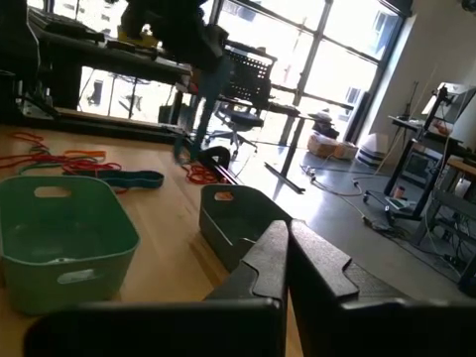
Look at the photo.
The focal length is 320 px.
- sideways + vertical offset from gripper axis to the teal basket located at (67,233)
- left by 22.7 cm; down by 12.8 cm
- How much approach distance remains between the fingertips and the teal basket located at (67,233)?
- 22.0 cm
